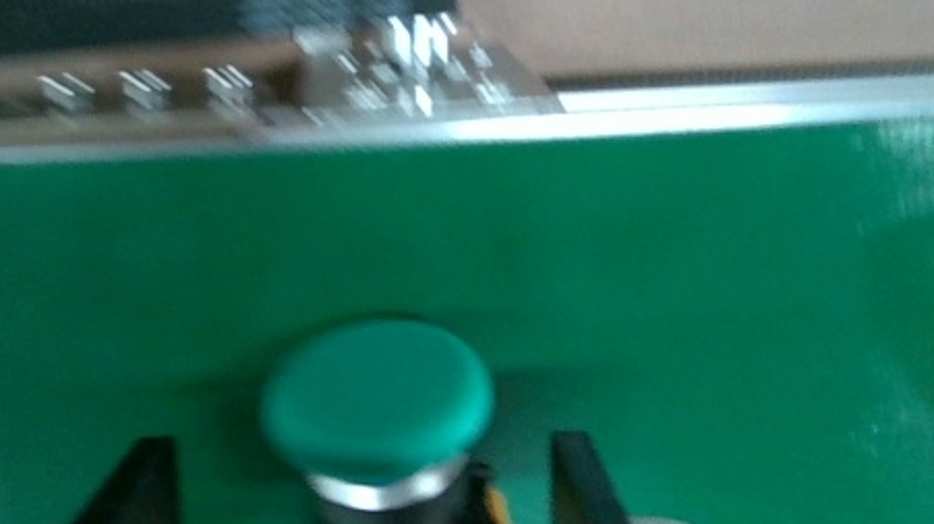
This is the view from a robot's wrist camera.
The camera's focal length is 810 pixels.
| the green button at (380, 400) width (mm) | 42 |
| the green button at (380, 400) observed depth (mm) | 151 |
